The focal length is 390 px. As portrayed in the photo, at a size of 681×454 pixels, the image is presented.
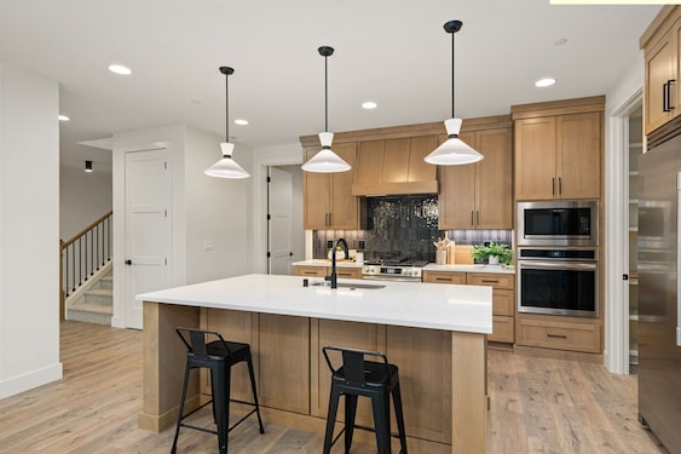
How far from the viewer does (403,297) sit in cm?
241

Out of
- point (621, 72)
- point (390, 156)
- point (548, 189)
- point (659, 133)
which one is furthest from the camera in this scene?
point (390, 156)

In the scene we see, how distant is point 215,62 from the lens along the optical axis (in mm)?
3112

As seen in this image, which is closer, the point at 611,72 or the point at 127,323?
the point at 611,72

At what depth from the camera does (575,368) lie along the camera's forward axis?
3610 mm

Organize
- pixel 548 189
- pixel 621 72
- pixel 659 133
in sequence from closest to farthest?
pixel 659 133 < pixel 621 72 < pixel 548 189

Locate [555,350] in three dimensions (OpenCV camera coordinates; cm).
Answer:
(220, 126, 388)

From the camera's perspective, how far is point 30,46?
2.89 metres

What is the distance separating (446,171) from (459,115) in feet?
2.12

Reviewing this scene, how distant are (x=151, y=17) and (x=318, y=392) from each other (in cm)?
256

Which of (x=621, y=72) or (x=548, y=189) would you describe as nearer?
(x=621, y=72)

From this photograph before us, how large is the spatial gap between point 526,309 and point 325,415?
102 inches

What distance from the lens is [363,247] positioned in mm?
5462

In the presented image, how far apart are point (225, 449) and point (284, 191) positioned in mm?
4862

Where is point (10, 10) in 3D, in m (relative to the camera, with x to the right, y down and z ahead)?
(-1.97, -1.29, 2.43)

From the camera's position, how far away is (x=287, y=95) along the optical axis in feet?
12.5

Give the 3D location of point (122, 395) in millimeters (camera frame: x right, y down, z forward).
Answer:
(-1715, 1329, 3085)

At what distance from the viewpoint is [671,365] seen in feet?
6.56

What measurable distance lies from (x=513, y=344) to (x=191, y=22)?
4.09 m

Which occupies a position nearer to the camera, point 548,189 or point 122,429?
point 122,429

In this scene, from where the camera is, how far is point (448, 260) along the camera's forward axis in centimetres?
483

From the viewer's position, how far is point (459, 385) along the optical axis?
1.76m

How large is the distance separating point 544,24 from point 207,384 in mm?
3337
